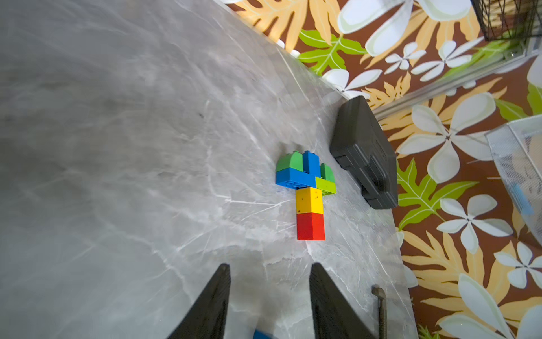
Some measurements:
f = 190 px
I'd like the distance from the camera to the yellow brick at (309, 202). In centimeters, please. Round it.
The camera is 30 cm from the yellow brick at (309, 202).
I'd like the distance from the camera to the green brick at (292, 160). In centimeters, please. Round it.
The camera is 29 cm from the green brick at (292, 160).
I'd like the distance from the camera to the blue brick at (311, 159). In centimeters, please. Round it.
The camera is 33 cm from the blue brick at (311, 159).
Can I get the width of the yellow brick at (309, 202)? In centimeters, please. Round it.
roughly 4 cm
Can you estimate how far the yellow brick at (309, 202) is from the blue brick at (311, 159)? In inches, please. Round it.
About 3 in apart.
